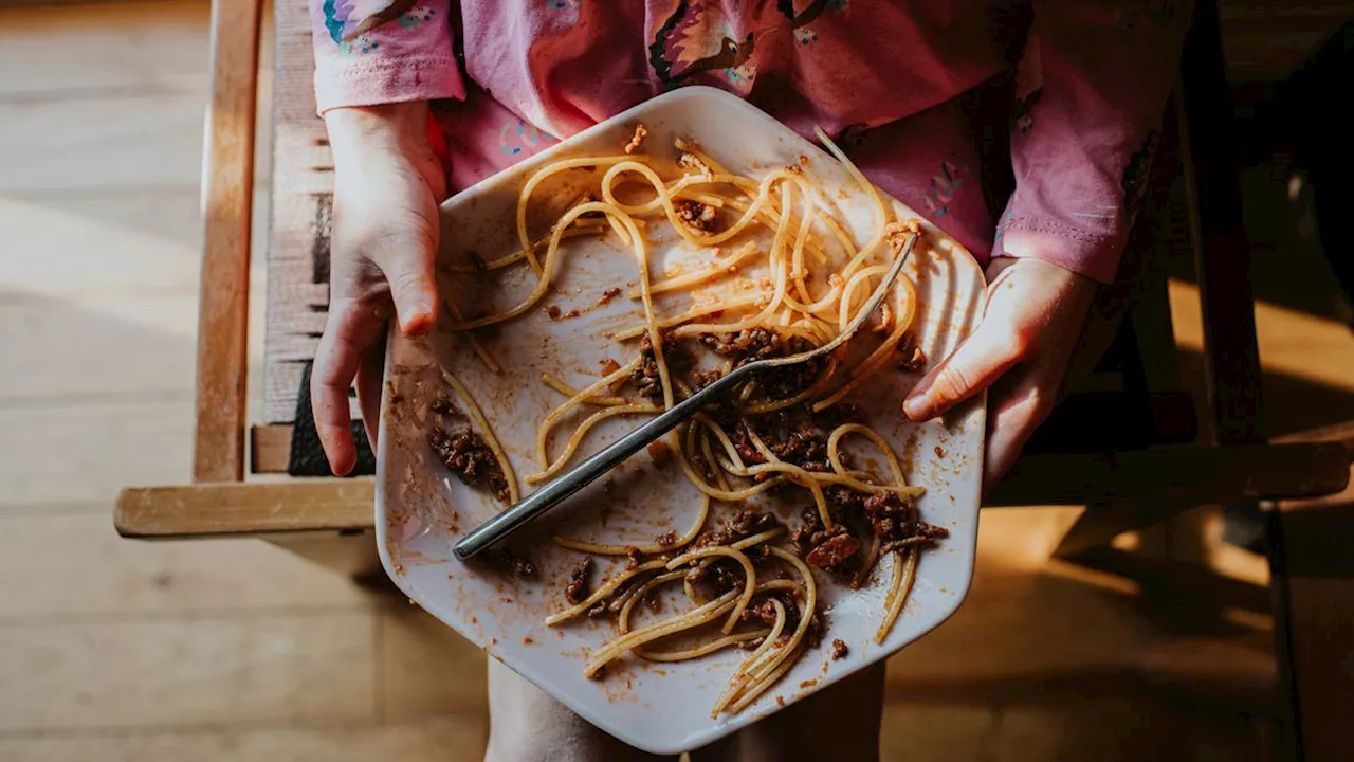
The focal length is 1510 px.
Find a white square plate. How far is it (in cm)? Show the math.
Location: (637, 483)
Edges: (409, 592), (956, 245)
Apparent size = sqrt((956 - 409)^2 + (592 - 245)^2) = 648 px
Physical size ≈ 23.8 cm
Depth = focal length * physical size / apparent size = 1510 * 23.8 / 648 = 55.5 cm
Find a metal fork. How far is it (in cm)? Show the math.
Location: (654, 429)
Edges: (455, 550), (914, 241)
Apparent size = sqrt((914 - 455)^2 + (550 - 241)^2) = 553 px
Physical size ≈ 19.8 cm
Depth = focal length * physical size / apparent size = 1510 * 19.8 / 553 = 54.1 cm
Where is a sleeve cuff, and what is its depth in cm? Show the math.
Location: (387, 83)
Edges: (315, 88), (459, 76)
Apparent size = sqrt((459 - 315)^2 + (88 - 76)^2) = 144 px
Physical size ≈ 5.5 cm
Depth = focal length * physical size / apparent size = 1510 * 5.5 / 144 = 57.7 cm
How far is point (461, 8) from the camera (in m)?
0.581
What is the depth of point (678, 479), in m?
0.560
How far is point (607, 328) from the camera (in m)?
0.572
